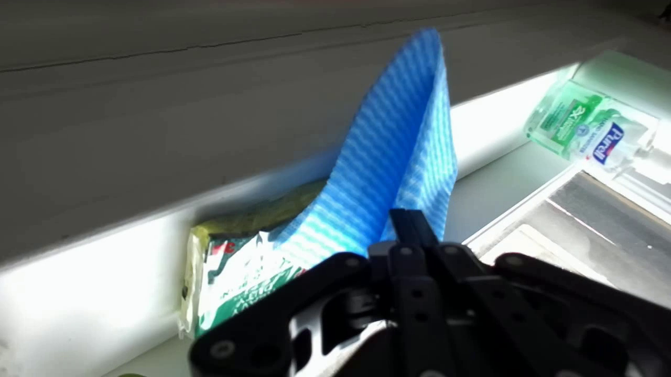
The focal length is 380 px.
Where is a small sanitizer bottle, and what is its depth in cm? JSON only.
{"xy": [583, 124], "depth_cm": 39.0}
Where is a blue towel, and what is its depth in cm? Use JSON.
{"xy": [394, 170], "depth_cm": 19.8}
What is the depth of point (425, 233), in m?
0.144
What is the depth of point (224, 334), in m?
0.089
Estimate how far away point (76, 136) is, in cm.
21.4
